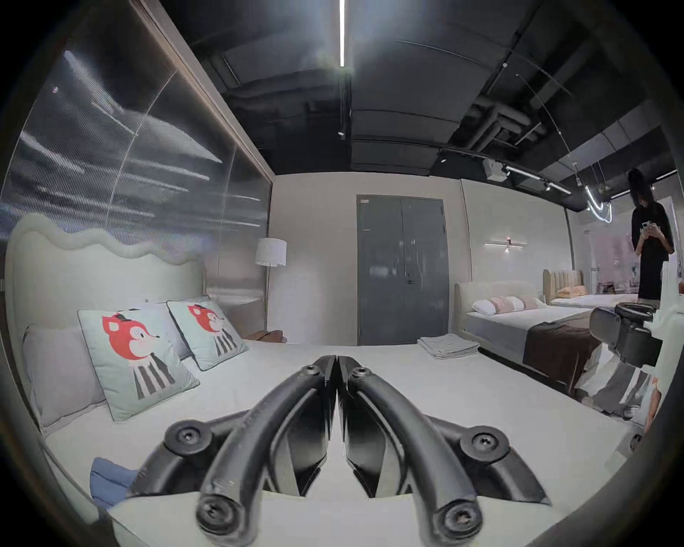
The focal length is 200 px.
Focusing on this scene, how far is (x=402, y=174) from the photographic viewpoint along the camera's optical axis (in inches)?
119.32

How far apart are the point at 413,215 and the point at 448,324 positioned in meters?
1.82

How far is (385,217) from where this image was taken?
2.98m

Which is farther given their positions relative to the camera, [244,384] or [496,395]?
[244,384]

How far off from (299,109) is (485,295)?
4.17m

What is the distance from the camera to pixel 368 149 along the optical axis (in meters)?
2.48

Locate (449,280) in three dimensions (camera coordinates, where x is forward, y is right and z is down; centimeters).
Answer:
(288.6, 166.7, 11.2)

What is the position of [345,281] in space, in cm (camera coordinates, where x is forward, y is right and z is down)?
(292.5, 4.0, 11.9)

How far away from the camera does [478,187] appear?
2.96 meters

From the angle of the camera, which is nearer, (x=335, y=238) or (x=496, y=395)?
(x=496, y=395)

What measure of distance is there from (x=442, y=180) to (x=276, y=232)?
9.572 ft

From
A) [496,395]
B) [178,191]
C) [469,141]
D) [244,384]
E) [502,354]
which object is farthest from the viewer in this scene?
[469,141]

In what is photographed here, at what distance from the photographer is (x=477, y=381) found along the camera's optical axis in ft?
2.14

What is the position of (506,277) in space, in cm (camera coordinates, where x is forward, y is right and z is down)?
(282.1, 289.2, 8.3)

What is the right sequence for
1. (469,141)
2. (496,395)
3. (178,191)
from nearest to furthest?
(496,395) → (178,191) → (469,141)

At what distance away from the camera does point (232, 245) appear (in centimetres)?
198.1

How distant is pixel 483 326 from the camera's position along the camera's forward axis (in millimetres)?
2094

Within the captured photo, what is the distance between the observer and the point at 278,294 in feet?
9.56

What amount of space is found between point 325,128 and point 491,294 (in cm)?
396.0

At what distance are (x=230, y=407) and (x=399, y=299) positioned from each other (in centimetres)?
267.4

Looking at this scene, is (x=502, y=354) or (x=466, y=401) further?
(x=502, y=354)

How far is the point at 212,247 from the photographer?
1614 mm

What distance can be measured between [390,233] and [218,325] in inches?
102.18
